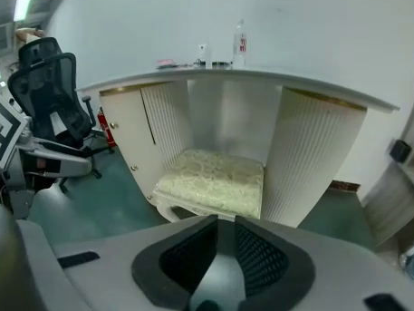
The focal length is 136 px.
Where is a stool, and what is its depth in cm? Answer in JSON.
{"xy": [211, 180], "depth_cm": 42.8}
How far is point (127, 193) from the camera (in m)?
0.838
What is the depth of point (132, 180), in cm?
93.6
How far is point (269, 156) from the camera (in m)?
0.522
